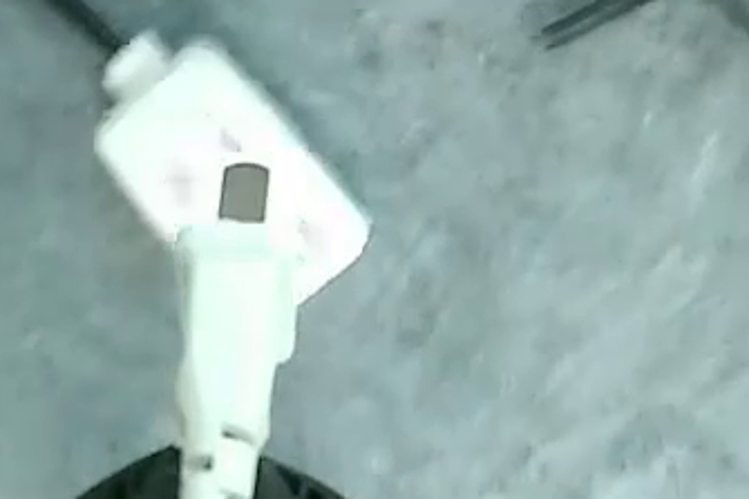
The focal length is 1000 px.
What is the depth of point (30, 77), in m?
0.19
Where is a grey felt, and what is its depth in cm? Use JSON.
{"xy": [647, 356], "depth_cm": 20.9}
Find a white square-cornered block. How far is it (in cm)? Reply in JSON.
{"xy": [186, 117], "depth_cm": 18.1}
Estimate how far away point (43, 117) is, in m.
0.20
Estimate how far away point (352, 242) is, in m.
0.18
